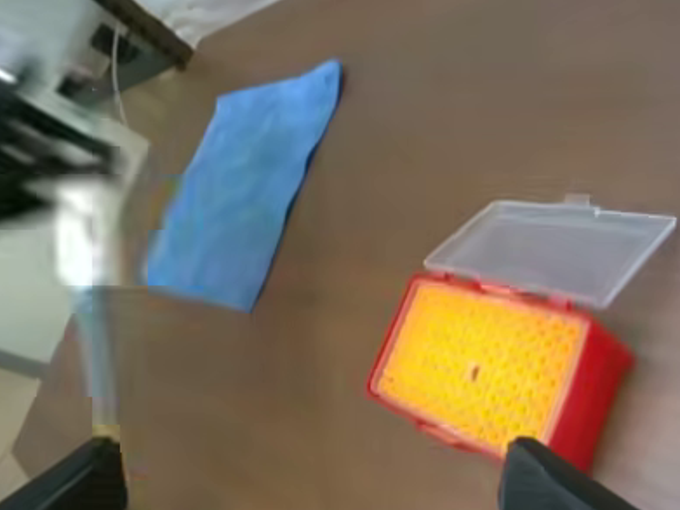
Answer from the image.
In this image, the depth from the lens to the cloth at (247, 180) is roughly 694 mm.
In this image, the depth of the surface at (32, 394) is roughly 1166 mm.
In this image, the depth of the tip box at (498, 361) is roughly 307 mm.
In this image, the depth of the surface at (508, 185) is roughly 423 mm.
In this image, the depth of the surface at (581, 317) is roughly 285 mm.
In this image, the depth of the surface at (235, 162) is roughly 734 mm.
